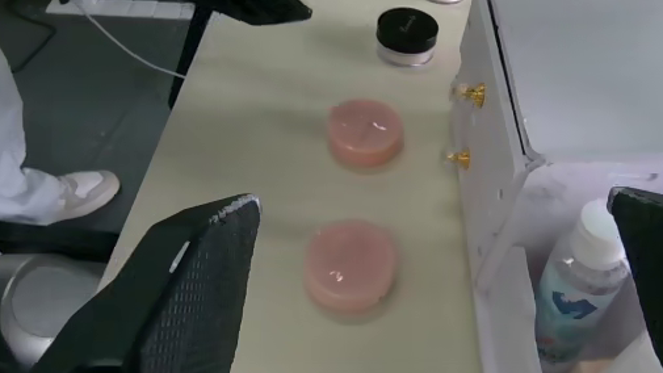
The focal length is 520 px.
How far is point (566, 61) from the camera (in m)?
0.26
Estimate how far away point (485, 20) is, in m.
0.29
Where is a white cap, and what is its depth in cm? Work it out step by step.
Position in the image: (595, 238)
Endpoints: (584, 204), (604, 270)
Span in the image = √((604 − 584)² + (270 − 204)²) = 69 px
True span ≈ 2.7 cm
Depth = focal length × true span ÷ span in the image = 520 × 2.7 ÷ 69 = 20.3 cm
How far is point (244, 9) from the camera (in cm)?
25.9
